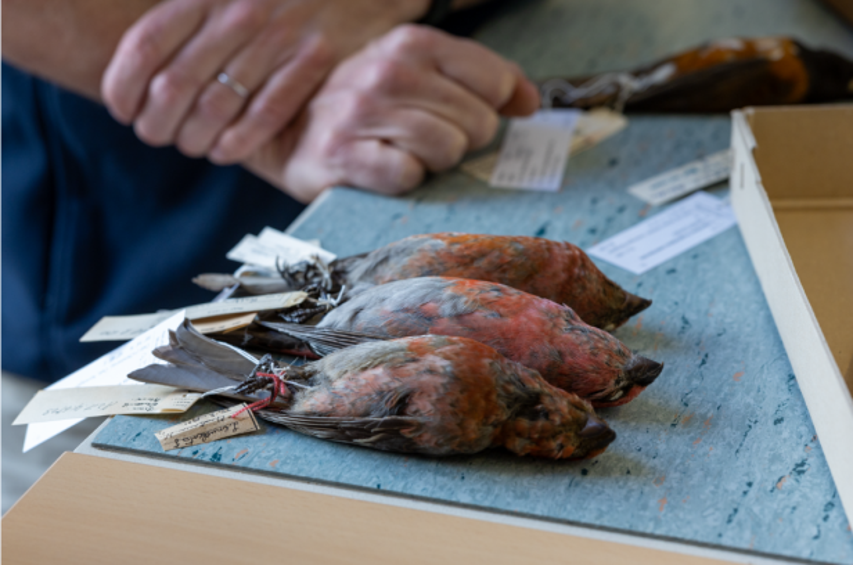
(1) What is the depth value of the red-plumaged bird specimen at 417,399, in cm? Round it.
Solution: roughly 30 centimeters
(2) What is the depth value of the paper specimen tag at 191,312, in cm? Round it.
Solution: roughly 37 centimeters
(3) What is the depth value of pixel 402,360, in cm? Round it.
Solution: roughly 30 centimeters
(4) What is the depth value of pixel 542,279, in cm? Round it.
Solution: roughly 35 centimeters
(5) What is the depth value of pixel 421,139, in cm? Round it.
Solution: roughly 48 centimeters
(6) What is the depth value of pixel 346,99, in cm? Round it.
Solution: roughly 49 centimeters
